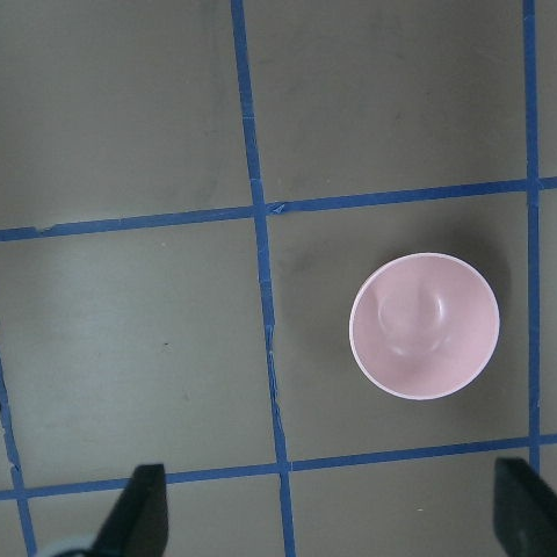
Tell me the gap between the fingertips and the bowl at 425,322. 33.4 centimetres.
